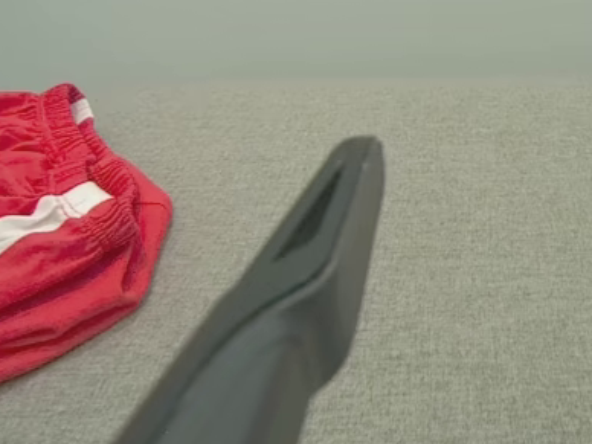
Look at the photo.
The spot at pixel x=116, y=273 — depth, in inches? Estimated at 13.6 in.
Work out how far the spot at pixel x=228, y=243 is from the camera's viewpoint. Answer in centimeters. Its depth is about 37.8 cm.
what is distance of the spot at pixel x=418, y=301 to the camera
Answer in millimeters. Estimated at 320 mm.
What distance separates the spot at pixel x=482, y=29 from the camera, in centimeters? The depth is 80.9 cm.
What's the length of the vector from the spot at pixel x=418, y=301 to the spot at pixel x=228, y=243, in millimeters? Close to 103 mm.
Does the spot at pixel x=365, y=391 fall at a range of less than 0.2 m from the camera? no
